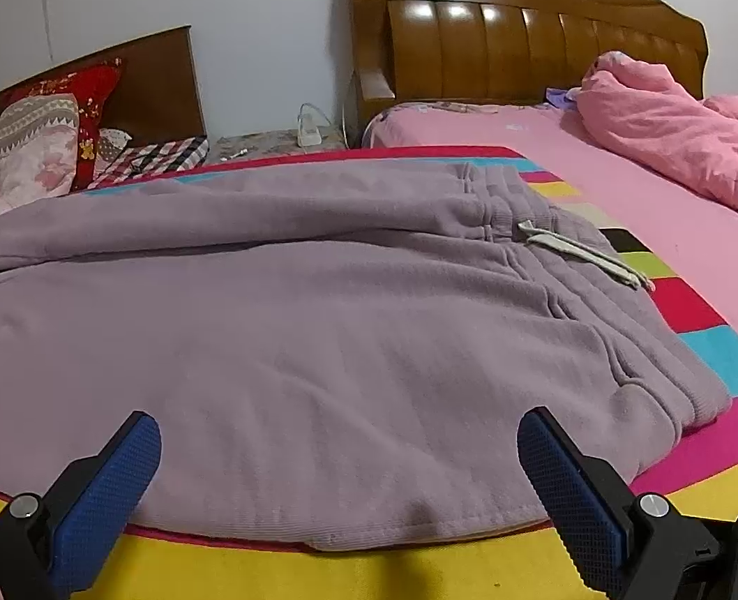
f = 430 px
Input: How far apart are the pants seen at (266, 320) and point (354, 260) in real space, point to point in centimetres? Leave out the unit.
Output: 7.9
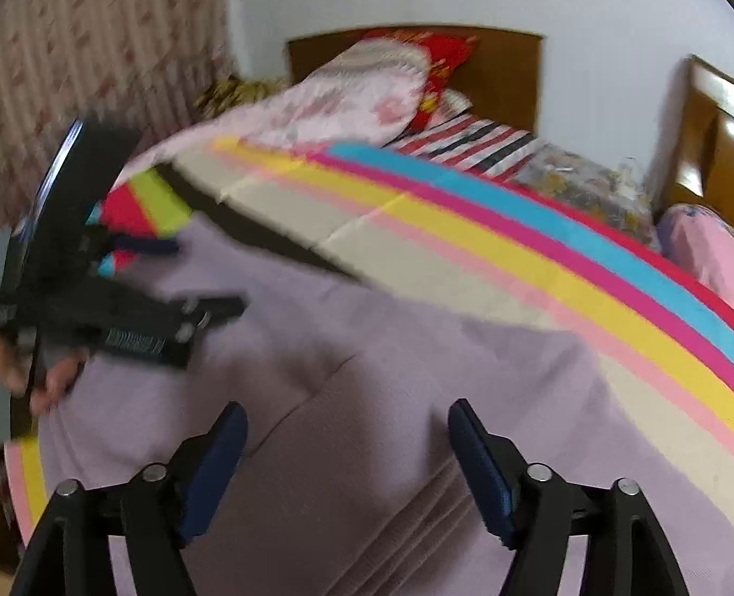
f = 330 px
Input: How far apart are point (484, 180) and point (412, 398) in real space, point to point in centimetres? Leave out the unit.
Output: 32.2
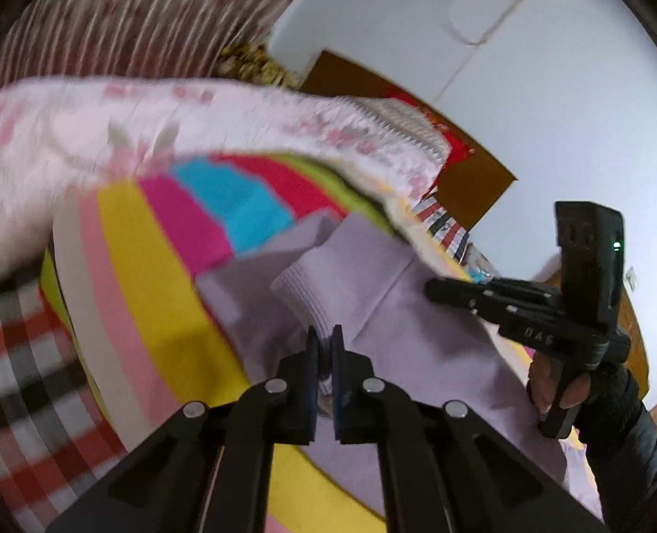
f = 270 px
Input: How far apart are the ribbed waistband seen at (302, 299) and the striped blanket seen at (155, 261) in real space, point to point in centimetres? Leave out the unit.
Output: 11.0
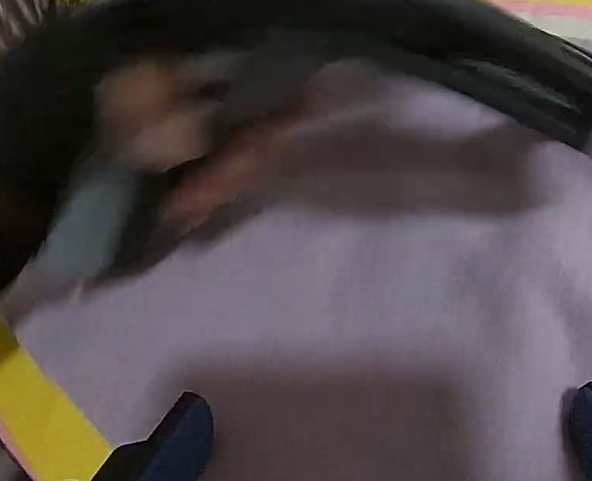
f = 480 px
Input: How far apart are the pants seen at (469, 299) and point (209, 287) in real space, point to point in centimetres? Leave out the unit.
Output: 9.1
